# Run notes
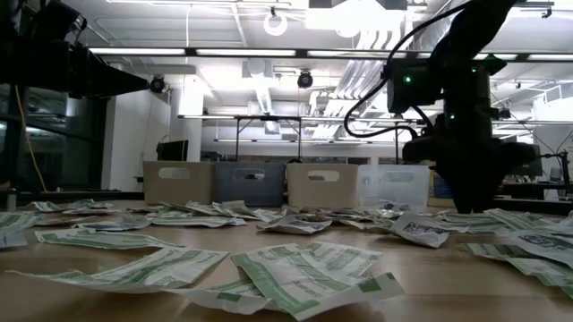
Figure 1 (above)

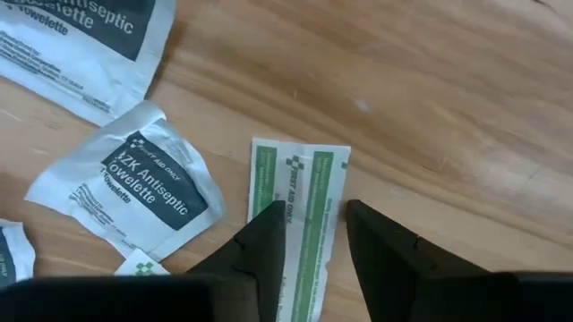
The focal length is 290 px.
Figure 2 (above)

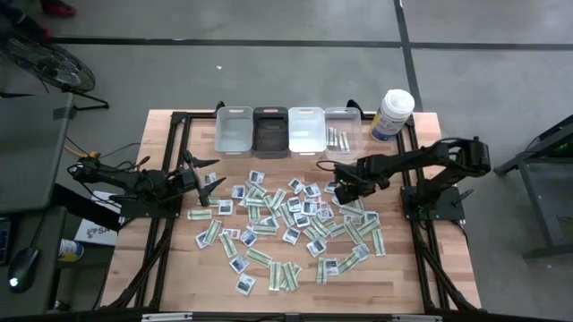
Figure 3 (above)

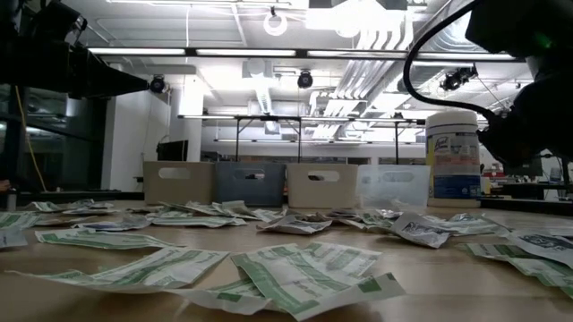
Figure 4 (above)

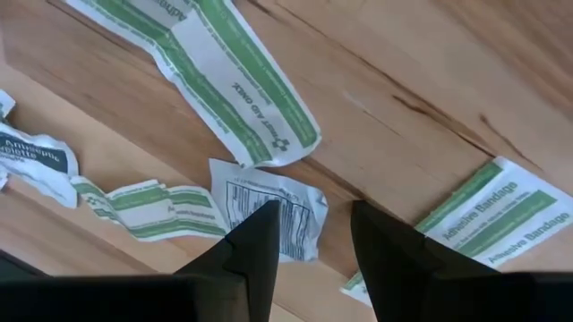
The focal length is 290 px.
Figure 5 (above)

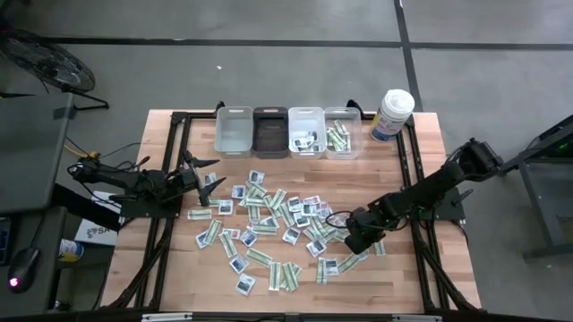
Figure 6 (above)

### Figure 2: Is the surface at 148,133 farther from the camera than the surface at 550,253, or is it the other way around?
surface at 550,253

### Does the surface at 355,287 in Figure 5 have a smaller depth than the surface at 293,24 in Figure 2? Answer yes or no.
No.

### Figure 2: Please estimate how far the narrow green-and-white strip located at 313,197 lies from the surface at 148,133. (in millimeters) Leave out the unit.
59

